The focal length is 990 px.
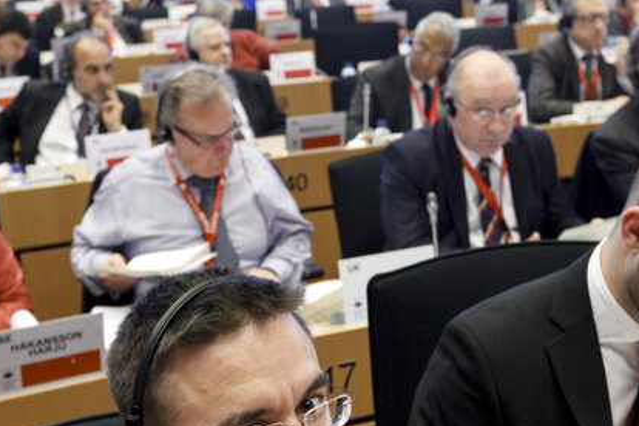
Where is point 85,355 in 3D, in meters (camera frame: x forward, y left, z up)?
(2.27, 0.54, -0.33)

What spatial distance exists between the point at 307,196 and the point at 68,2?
6.50m

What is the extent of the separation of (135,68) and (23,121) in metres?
2.77

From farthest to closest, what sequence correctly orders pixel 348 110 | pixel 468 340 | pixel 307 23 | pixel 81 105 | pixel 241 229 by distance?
pixel 307 23 > pixel 348 110 > pixel 81 105 > pixel 241 229 > pixel 468 340

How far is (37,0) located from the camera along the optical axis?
1243cm

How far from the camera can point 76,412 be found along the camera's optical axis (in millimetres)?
2249

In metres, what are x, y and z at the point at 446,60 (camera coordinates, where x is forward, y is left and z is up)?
(5.21, -0.66, 0.79)

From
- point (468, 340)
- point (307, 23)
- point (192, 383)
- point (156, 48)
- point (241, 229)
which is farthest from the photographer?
point (307, 23)

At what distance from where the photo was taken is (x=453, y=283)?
202 centimetres

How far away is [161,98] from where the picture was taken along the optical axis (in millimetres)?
3190

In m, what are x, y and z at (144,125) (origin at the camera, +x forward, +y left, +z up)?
(5.66, 1.00, 0.49)

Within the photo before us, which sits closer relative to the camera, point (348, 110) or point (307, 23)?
point (348, 110)

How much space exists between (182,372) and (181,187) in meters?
2.23

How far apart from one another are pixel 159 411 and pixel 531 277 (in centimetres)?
116

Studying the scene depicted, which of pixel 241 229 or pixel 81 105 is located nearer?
pixel 241 229

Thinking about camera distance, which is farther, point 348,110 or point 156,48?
point 156,48

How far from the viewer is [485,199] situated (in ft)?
11.2

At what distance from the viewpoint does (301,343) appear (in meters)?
1.12

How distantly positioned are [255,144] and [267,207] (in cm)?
134

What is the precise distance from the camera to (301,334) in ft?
3.73

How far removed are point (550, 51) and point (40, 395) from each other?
4171 mm

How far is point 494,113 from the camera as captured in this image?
322 cm

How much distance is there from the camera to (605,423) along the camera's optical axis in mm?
1541
